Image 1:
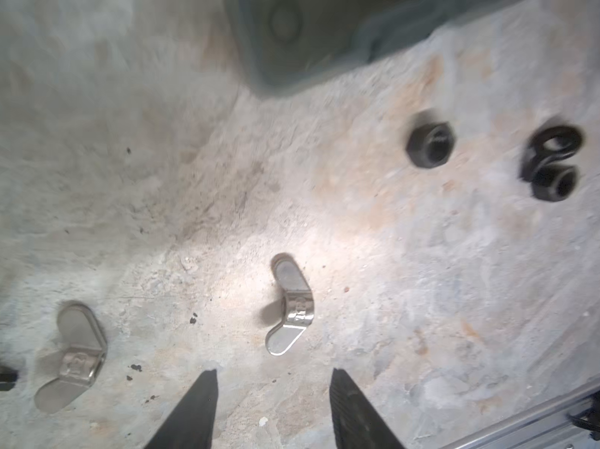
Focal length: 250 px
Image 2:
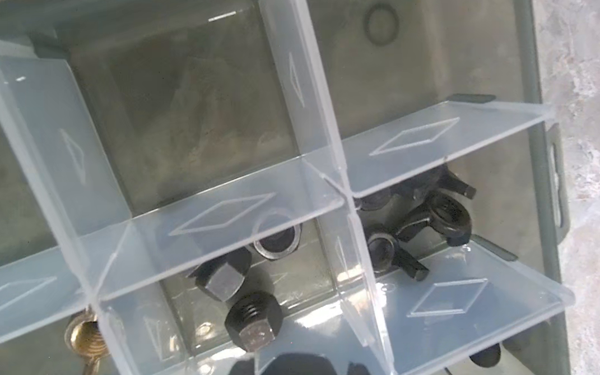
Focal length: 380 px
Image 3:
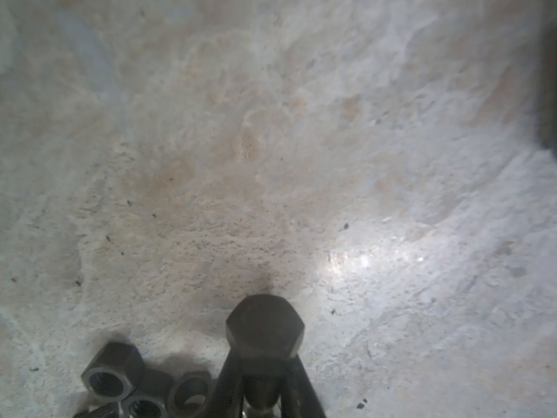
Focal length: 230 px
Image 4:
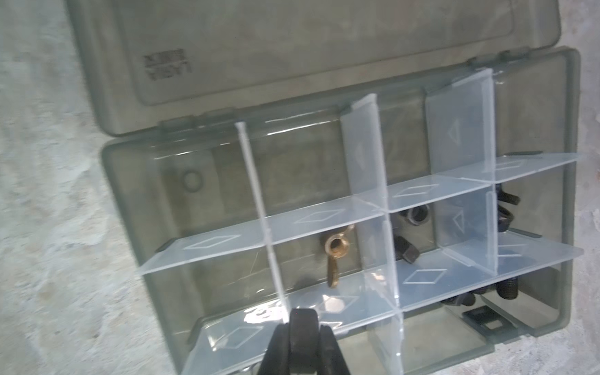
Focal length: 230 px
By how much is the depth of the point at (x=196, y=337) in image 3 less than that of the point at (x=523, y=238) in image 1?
105 mm.
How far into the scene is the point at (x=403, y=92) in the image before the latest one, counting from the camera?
78 mm.
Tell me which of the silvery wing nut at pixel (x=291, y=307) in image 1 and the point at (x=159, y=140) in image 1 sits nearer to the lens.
The point at (x=159, y=140) in image 1.
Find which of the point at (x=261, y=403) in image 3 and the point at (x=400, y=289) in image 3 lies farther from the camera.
The point at (x=400, y=289) in image 3.
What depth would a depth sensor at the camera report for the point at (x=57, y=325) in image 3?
94 mm.
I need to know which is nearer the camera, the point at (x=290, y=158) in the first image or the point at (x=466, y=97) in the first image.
The point at (x=290, y=158) in the first image.
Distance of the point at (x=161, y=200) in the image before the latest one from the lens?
82 mm.
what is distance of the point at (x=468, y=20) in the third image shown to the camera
74 mm.
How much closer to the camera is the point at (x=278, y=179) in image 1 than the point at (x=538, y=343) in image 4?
108 mm.
